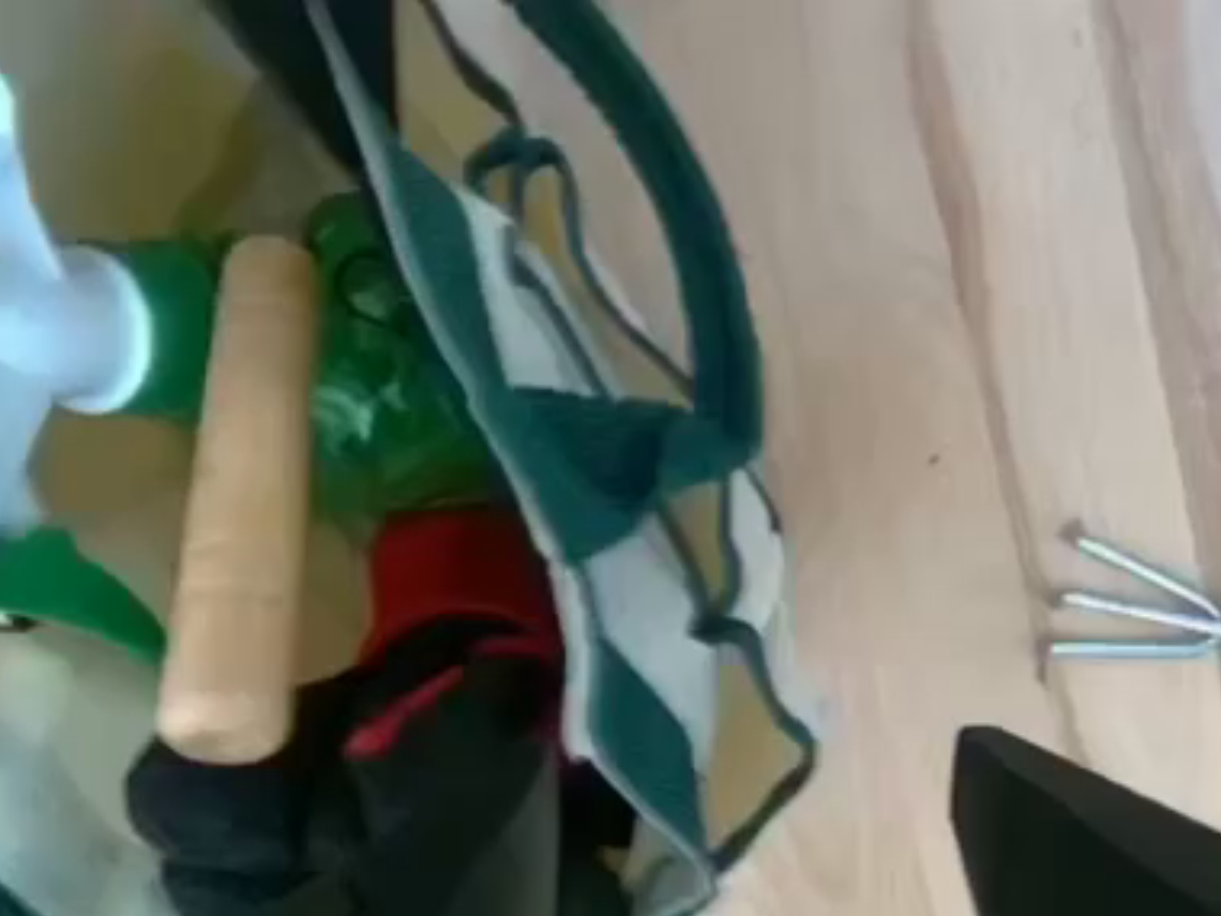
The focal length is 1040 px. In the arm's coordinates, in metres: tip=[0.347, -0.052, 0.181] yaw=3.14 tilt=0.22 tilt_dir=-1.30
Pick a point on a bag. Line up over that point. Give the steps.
Bag: pixel (624, 474)
Going straight down, the gripper lands at: (737, 653)
Gap right in the picture: about -0.016 m
Gap up in the picture: about 0.030 m
Picture right, in the arm's axes = (cos(yaw), sin(yaw)) = (cos(3.14), sin(3.14)) = (-1.000, 0.002)
Picture up, in the arm's axes = (-sin(yaw), cos(yaw)) = (-0.002, -1.000)
Move = gap right * picture right + gap up * picture up = -0.016 * (-1.000, 0.002) + 0.030 * (-0.002, -1.000) = (0.016, -0.030) m
Goal = tip + move = (0.347, -0.052) + (0.016, -0.030) = (0.363, -0.082) m
Distance to move = sqrt(0.016^2 + (-0.030)^2) = 0.034 m
Lined up before moving (within 0.02 m)? 0.034 >= 0.02, so no
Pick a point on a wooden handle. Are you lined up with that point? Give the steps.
Wooden handle: pixel (226, 692)
Going straight down, the gripper lands at: (737, 653)
Gap right in the picture: about -0.071 m
Gap up in the picture: about 0.000 m
Picture right, in the arm's axes = (cos(yaw), sin(yaw)) = (cos(3.14), sin(3.14)) = (-1.000, 0.002)
Picture up, in the arm's axes = (-sin(yaw), cos(yaw)) = (-0.002, -1.000)
Move = gap right * picture right + gap up * picture up = -0.071 * (-1.000, 0.002) + 0.000 * (-0.002, -1.000) = (0.071, 0.000) m
Goal = tip + move = (0.347, -0.052) + (0.071, 0.000) = (0.418, -0.052) m
Distance to move = sqrt(0.071^2 + 0.000^2) = 0.071 m
Lined up (within 0.02 m)? 0.071 >= 0.02, so no
